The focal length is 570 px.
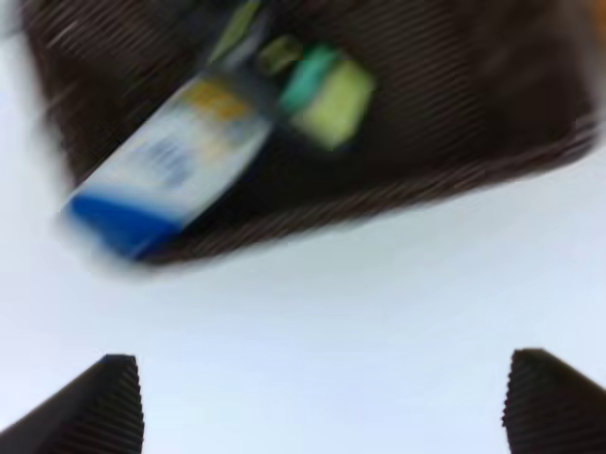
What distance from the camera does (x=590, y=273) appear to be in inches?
15.83

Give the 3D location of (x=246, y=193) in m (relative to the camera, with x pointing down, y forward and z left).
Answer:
(-0.027, 0.409, 0.044)

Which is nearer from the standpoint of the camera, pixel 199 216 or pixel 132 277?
pixel 199 216

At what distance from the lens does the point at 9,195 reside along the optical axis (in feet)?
1.433

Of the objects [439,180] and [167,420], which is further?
[167,420]

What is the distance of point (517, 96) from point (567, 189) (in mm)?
83

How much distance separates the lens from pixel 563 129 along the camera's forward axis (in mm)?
331

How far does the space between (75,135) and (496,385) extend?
329 millimetres

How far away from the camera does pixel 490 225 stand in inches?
16.06

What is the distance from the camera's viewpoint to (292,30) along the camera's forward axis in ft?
1.343

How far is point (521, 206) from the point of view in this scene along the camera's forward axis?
0.407 m

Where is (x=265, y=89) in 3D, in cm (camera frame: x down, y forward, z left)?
(-8.9, 36.3, 2.7)

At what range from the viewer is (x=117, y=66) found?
41.3cm

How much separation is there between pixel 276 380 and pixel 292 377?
1.2 cm

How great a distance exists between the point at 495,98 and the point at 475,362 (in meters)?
0.183

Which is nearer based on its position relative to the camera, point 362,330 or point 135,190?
point 135,190

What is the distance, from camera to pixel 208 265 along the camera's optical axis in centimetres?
42.4

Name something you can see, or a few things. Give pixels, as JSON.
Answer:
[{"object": "dark basket", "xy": [473, 160]}]
